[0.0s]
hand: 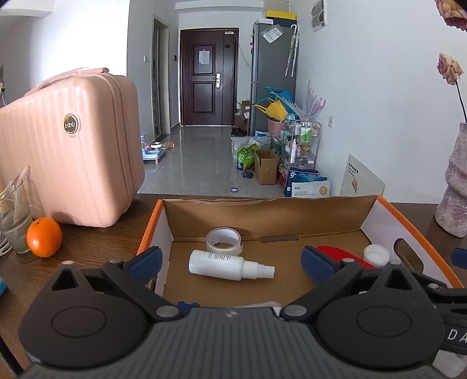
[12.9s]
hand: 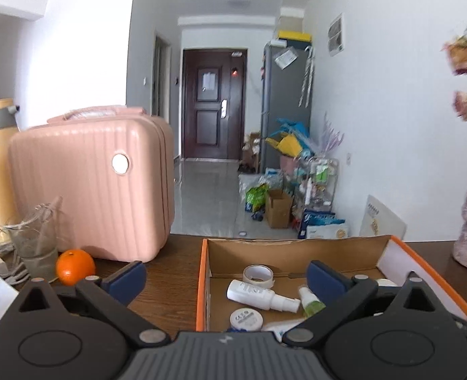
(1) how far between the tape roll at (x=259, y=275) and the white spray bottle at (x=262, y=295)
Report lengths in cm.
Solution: 5.3
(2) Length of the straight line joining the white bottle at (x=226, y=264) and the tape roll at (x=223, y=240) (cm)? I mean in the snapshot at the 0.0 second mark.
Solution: 5.5
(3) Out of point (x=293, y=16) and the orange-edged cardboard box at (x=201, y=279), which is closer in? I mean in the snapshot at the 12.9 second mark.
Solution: orange-edged cardboard box at (x=201, y=279)
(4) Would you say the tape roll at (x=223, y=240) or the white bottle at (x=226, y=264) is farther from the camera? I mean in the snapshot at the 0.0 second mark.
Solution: tape roll
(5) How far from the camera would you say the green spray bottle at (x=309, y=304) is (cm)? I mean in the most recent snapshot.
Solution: 29.4
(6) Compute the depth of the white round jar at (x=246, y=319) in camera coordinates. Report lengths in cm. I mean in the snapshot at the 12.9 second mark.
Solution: 28.6
